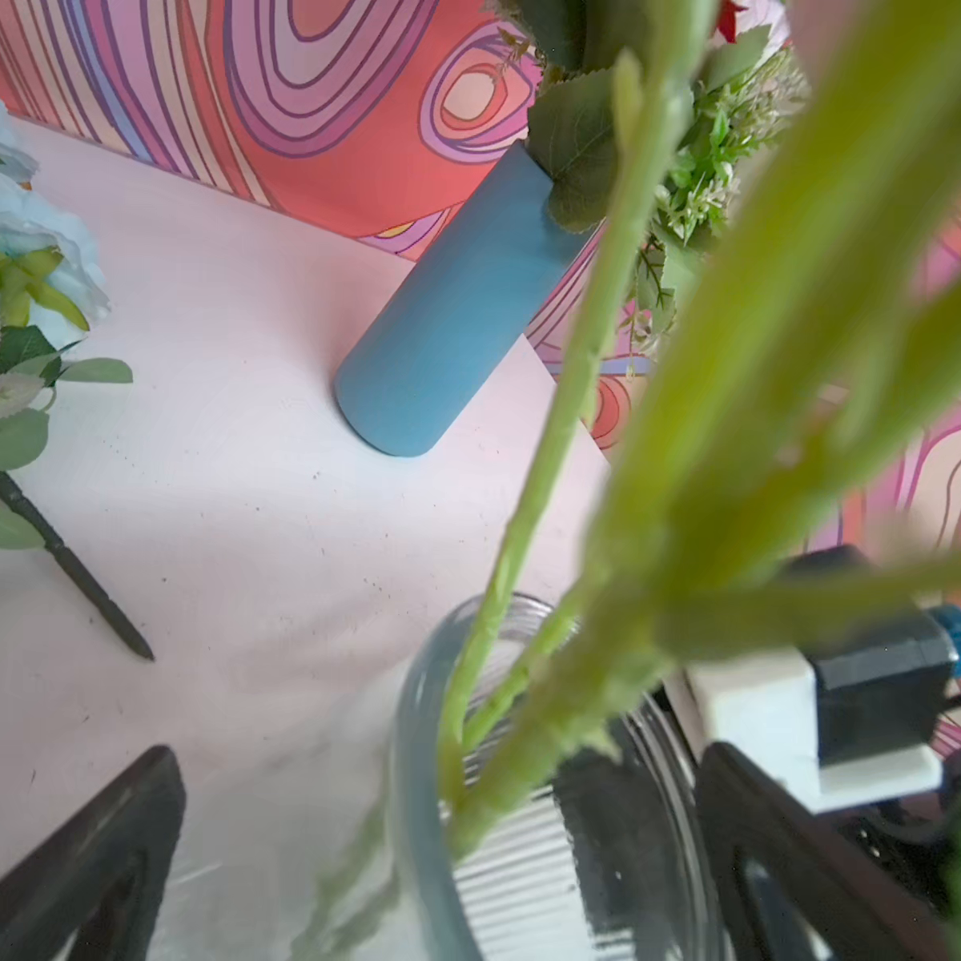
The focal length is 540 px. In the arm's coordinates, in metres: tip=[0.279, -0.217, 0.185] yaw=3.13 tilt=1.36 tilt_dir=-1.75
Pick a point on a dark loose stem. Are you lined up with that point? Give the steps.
Dark loose stem: at (63, 557)
Going straight down, the gripper lands at: (126, 950)
Gap right in the picture ≈ -0.077 m
Gap up in the picture ≈ 0.115 m
Picture right, in the arm's axes = (cos(yaw), sin(yaw)) = (cos(3.13), sin(3.13)) = (-1.000, 0.012)
Picture up, in the arm's axes = (-sin(yaw), cos(yaw)) = (-0.012, -1.000)
Move = gap right * picture right + gap up * picture up = -0.077 * (-1.000, 0.012) + 0.115 * (-0.012, -1.000) = (0.076, -0.116) m
New position = tip + move = (0.279, -0.217) + (0.076, -0.116) = (0.355, -0.333) m
Length of the move = sqrt(0.076^2 + (-0.116)^2) = 0.139 m
Lined up (within 0.02 m)? 0.139 >= 0.02, so no
